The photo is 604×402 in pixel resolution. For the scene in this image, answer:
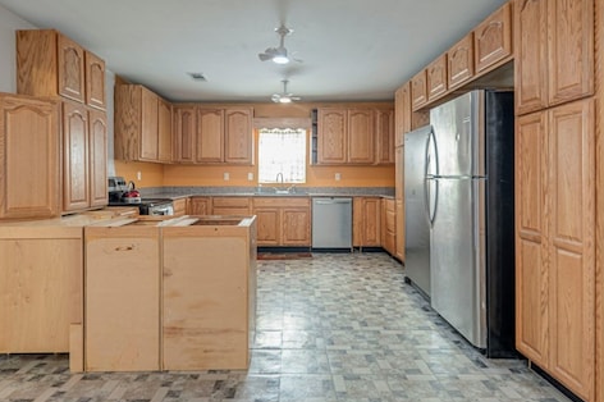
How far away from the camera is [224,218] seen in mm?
2864

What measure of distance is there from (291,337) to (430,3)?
2.58m

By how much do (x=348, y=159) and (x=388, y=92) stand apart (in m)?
1.17

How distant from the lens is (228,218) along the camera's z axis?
2883 millimetres

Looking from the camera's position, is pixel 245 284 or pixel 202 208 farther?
pixel 202 208

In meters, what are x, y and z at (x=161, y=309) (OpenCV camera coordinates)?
(-0.83, 0.63, 2.39)

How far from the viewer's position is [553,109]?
214 centimetres

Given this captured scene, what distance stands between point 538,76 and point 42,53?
3396 millimetres

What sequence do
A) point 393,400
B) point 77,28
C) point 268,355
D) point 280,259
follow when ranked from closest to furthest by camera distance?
point 393,400 → point 268,355 → point 77,28 → point 280,259

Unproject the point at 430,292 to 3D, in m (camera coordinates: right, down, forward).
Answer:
(1.09, 0.77, 3.56)

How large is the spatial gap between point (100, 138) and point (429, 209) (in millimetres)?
3089

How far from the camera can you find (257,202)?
6.06 m

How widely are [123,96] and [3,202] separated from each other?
7.99 feet

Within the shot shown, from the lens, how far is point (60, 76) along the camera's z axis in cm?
304

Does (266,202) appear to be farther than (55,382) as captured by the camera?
Yes

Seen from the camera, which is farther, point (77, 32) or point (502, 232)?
point (77, 32)

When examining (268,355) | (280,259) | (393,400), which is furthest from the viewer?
(280,259)

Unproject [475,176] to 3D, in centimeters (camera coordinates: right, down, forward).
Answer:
(113, -17, 271)

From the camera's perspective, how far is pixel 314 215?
6.11 metres

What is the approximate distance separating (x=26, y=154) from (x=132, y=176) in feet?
8.25

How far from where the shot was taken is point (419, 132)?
377 centimetres

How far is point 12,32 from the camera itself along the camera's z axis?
2.88 meters

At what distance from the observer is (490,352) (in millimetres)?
2705
